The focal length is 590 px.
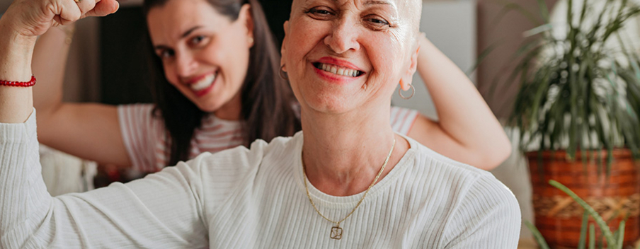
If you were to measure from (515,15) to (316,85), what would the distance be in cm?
344

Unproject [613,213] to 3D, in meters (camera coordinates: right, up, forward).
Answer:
(0.77, -0.24, 1.61)

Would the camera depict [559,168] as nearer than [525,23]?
Yes

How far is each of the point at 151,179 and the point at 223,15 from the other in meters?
0.50

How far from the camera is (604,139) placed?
160 centimetres

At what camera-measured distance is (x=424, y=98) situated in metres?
3.40

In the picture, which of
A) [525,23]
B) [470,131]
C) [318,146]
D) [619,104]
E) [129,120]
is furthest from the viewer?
[525,23]

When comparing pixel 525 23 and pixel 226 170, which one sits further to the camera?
pixel 525 23

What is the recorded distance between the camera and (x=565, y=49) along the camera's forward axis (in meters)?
1.69

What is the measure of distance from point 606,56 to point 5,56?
1.51 meters

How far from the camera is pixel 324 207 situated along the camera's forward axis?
2.71 feet

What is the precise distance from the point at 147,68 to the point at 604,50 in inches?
49.7

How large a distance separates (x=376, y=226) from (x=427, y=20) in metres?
3.03

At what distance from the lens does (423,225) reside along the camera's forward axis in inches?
29.8

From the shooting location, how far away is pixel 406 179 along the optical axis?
0.80 m

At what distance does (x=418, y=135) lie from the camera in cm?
117

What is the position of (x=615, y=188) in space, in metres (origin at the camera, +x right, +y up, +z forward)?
(0.78, -0.17, 1.62)

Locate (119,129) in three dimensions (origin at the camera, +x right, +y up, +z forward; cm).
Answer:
(-48, -1, 137)

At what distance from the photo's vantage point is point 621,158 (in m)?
1.63

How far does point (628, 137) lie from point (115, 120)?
1315 mm

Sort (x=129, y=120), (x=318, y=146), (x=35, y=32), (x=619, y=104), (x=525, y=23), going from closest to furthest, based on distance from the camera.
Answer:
1. (x=35, y=32)
2. (x=318, y=146)
3. (x=129, y=120)
4. (x=619, y=104)
5. (x=525, y=23)

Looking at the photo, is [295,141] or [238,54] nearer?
[295,141]

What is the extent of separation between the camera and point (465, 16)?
365 centimetres
